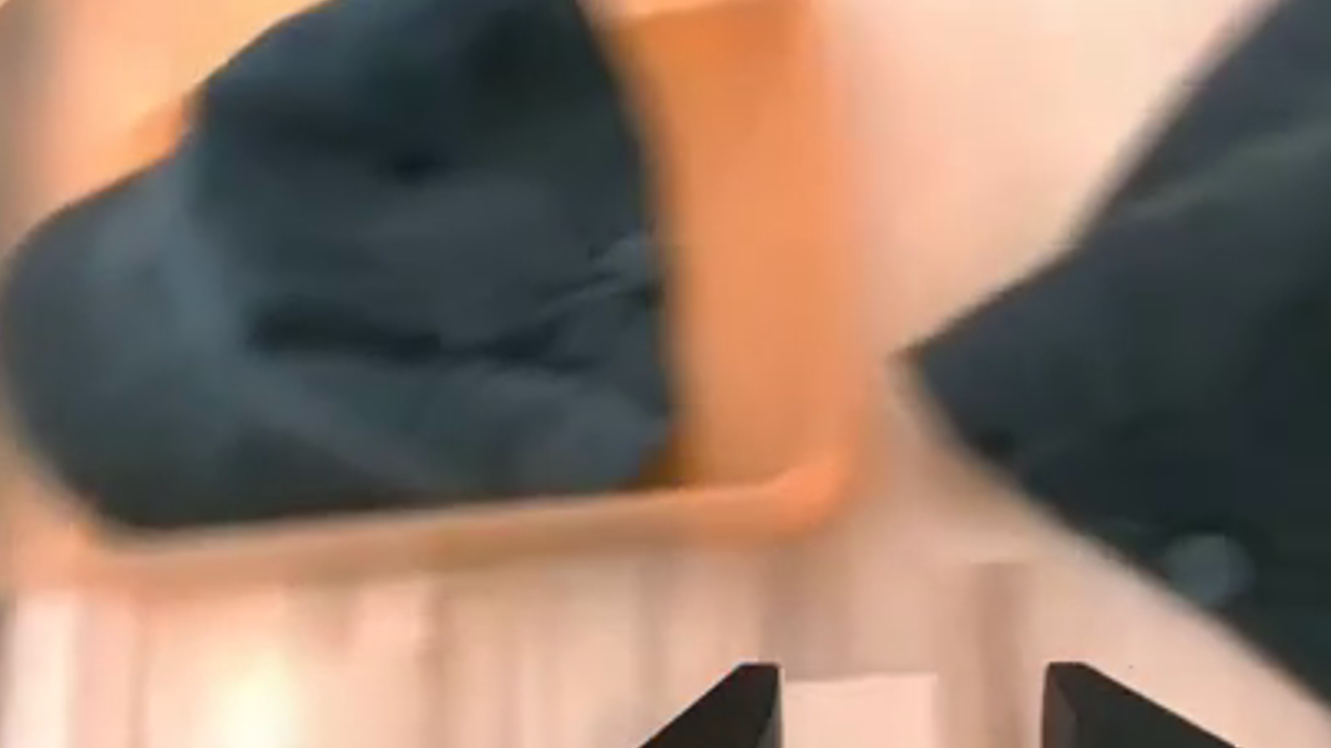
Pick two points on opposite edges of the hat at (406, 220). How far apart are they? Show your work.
Actual size ≈ 18.4 cm
Edges: (13, 257), (646, 199)
Apparent size = √((646 - 13)² + (257 - 199)²) = 636 px
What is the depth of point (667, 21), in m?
0.334
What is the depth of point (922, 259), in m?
0.301
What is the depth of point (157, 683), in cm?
31.4
